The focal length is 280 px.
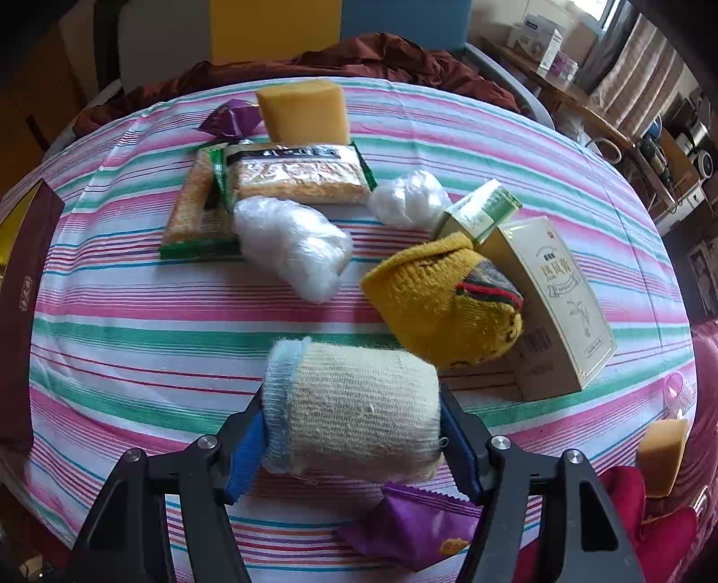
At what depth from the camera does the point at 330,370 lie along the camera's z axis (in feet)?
0.321

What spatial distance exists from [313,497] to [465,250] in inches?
5.78

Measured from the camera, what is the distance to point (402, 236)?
17.4 cm

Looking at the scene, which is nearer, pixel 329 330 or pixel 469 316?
pixel 469 316

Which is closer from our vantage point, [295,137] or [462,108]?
[295,137]

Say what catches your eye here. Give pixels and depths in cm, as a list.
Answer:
- rolled cream cloth (355, 413): 8.9 cm

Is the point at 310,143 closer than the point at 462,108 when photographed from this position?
Yes

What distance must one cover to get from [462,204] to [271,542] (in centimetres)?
22.3

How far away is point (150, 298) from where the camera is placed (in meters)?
0.142

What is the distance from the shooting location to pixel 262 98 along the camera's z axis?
14.4 cm

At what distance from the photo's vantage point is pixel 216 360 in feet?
0.441

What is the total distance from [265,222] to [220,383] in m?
0.089

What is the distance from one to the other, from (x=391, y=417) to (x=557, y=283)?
115 mm

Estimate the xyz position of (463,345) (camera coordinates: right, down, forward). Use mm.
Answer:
(51, 15, 120)

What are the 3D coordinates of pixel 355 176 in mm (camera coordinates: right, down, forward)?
(1, -92, 169)

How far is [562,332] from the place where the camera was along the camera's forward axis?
111mm

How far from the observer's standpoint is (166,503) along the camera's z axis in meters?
0.100

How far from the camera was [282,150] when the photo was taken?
0.166 meters
